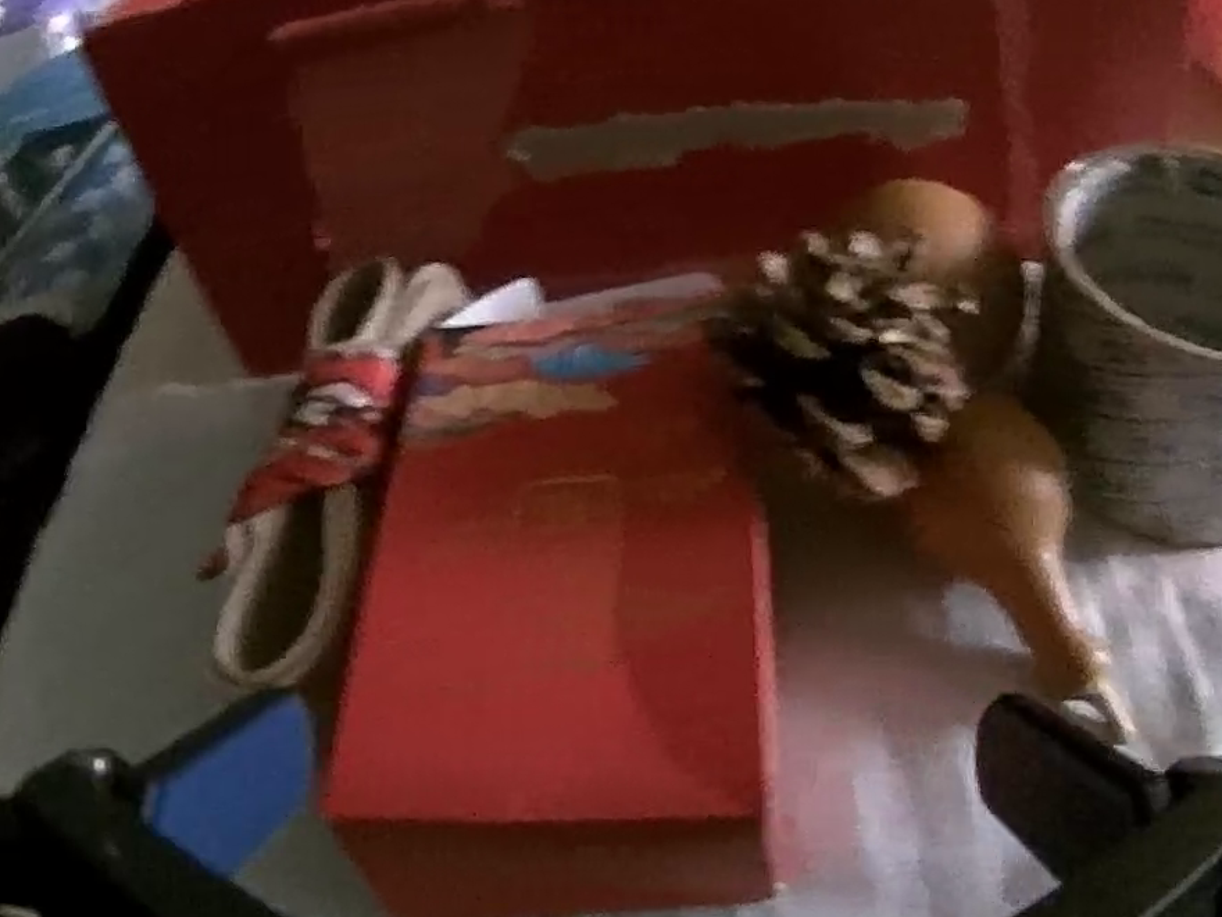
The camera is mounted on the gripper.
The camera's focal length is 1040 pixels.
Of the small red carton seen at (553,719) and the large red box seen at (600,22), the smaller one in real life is the small red carton.
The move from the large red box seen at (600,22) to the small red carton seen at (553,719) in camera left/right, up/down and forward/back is 0.5 centimeters left, 14.7 centimeters down and 5.5 centimeters back.
